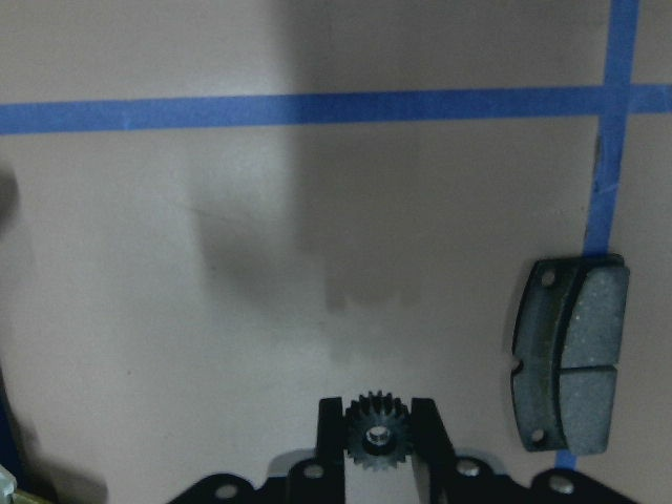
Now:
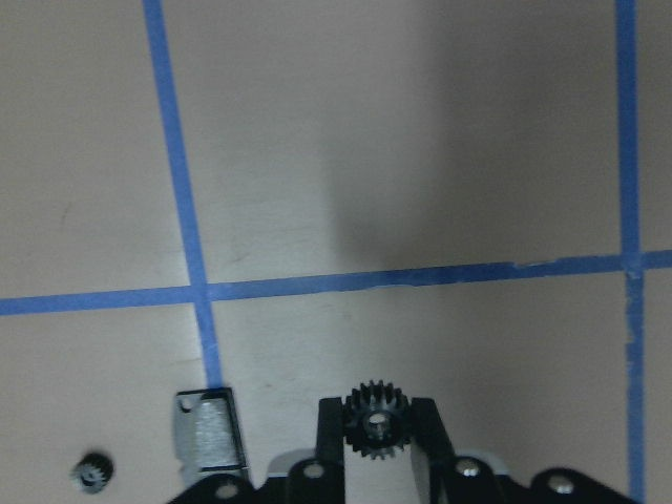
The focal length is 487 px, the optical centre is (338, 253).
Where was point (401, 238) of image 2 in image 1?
out of view
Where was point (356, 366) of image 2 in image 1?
out of view
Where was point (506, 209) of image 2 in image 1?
out of view
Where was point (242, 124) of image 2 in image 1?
out of view
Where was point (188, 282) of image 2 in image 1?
[602, 80]
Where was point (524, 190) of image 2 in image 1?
out of view
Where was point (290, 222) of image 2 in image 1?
out of view
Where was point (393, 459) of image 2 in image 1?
on the gripper
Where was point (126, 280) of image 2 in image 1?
[503, 71]
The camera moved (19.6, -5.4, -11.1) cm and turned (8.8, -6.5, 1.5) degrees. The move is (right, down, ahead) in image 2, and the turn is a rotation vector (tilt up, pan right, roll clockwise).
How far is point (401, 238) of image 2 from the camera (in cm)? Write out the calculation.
Same point in image 1: out of view, so can't triangulate
Depth ≈ 26.8 cm
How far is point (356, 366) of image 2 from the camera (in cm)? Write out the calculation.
Same point in image 1: out of view, so can't triangulate
Depth ≈ 28.2 cm
